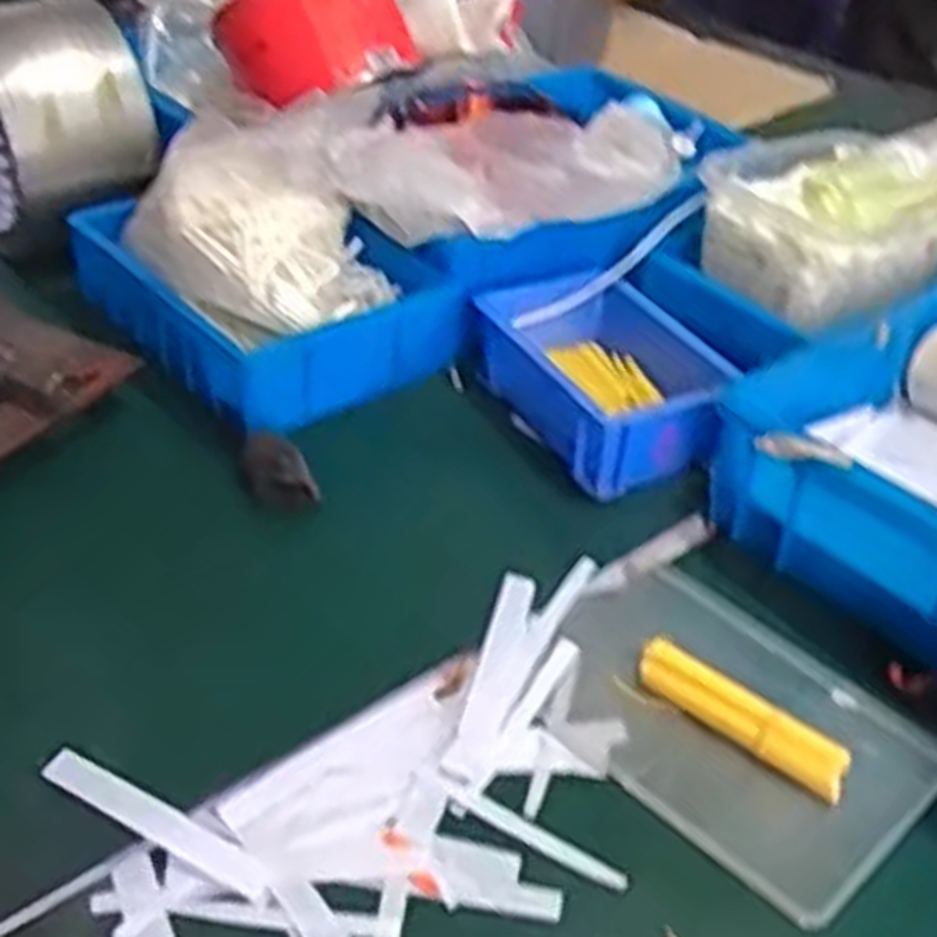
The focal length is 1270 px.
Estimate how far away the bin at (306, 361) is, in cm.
75.0
